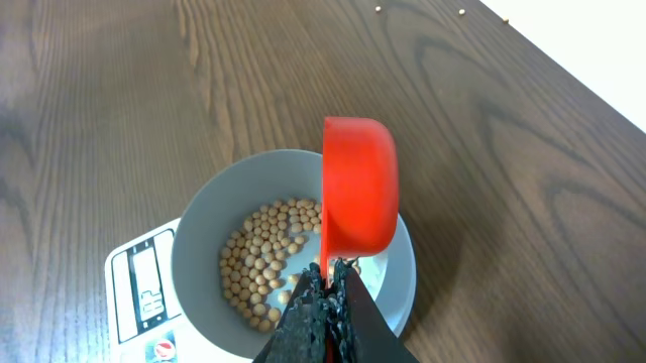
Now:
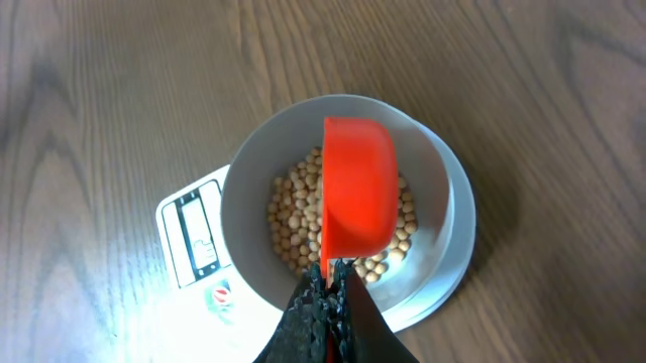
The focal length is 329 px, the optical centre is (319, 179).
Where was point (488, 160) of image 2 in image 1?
[427, 216]
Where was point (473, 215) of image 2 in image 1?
[412, 262]
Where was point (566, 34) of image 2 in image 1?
[486, 113]
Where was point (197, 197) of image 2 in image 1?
[151, 246]
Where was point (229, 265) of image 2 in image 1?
[177, 315]
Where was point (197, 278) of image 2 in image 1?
[140, 332]
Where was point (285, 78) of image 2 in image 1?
[247, 139]
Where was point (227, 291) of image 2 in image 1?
[171, 345]
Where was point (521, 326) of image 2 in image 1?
out of view
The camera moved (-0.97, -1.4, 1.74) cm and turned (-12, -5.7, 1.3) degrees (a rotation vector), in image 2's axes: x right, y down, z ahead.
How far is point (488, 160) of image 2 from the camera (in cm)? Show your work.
Match in image 1: (427, 216)
Lens distortion: small
Without the rotation = (427, 216) rotated by (12, 5.7, -1.3) degrees = (465, 144)
Disparity in x = 465 − 488 = -23 px
Pixels from centre = 465 − 319 = 146 px
Depth = (focal length × move right − pixels from centre × move ahead) ÷ disparity = (329 × (-0.97) − 146 × 1.74) ÷ (-23) = (-319.13 − 254.04) ÷ (-23) = -573.17 ÷ (-23) = 24.9 cm
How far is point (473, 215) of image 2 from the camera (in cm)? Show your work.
Match in image 1: (412, 262)
Lens distortion: small
Without the rotation = (412, 262) rotated by (12, 5.7, -1.3) degrees = (446, 190)
Disparity in x = 446 − 473 = -27 px
Pixels from centre = 446 − 319 = 127 px
Depth = (focal length × move right − pixels from centre × move ahead) ÷ disparity = (329 × (-0.97) − 127 × 1.74) ÷ (-27) = (-319.13 − 220.98) ÷ (-27) = -540.11 ÷ (-27) = 20.0 cm
